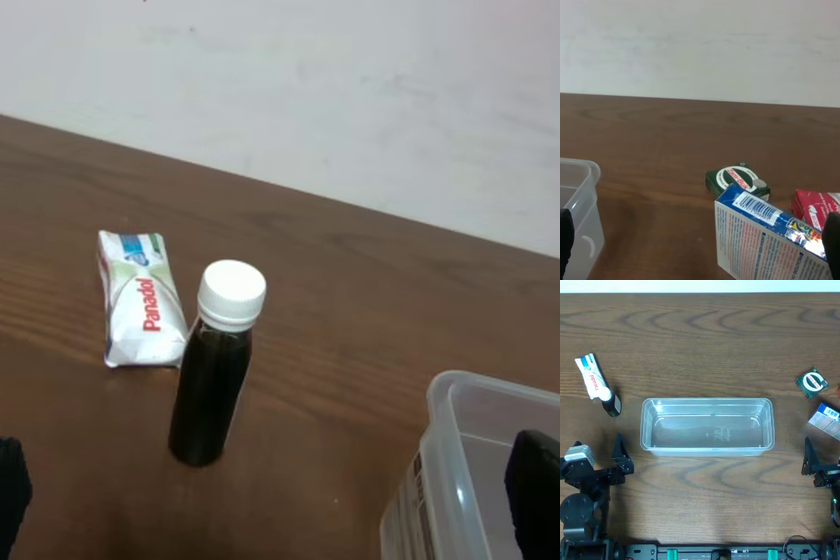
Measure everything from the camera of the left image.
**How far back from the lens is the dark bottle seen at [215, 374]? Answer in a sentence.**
The distance between the lens and the dark bottle seen at [215, 374] is 23.5 centimeters.

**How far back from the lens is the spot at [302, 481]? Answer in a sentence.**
The distance between the lens and the spot at [302, 481] is 28.0 centimeters.

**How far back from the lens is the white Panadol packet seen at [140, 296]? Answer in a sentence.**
The distance between the lens and the white Panadol packet seen at [140, 296] is 32.4 centimeters.

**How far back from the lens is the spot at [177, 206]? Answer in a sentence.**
The distance between the lens and the spot at [177, 206] is 50.6 centimeters.

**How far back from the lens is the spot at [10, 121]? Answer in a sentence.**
The distance between the lens and the spot at [10, 121] is 57.8 centimeters.

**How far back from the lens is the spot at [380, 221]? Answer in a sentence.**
The distance between the lens and the spot at [380, 221] is 59.1 centimeters.

